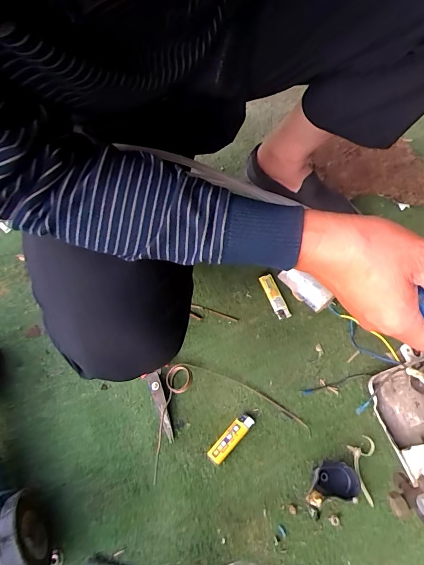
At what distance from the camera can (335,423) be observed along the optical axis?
54.9cm

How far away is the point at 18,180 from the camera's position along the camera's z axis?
0.259 m

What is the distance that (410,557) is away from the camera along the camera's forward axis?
473 mm

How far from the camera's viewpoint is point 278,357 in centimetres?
58.3

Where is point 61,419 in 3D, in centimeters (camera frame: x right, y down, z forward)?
(-24.5, 22.2, 57.8)

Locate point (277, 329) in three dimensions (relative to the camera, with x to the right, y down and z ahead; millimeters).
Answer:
(111, 79, 598)

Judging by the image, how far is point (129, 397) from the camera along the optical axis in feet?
1.902

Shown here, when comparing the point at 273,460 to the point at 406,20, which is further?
the point at 273,460

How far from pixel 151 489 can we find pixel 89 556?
0.110 metres

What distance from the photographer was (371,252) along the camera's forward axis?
26.3 centimetres

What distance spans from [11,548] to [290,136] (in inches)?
27.02

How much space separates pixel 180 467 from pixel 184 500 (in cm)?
4.2

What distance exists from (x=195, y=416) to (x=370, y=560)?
0.969 feet

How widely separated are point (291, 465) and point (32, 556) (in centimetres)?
35.5

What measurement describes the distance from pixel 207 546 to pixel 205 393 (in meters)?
0.199

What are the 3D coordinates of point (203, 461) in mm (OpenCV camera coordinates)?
(-13, 264, 525)

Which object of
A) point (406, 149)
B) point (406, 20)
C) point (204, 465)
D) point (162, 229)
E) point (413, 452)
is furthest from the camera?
point (406, 149)

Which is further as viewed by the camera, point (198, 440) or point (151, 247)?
point (198, 440)

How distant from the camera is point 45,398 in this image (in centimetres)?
59.8

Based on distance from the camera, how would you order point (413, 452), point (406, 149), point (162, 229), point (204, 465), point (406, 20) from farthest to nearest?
point (406, 149) > point (204, 465) > point (413, 452) > point (406, 20) > point (162, 229)

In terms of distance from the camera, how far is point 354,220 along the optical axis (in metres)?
0.270

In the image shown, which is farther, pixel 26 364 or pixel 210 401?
pixel 26 364

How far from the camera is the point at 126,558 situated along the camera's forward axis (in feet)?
1.556
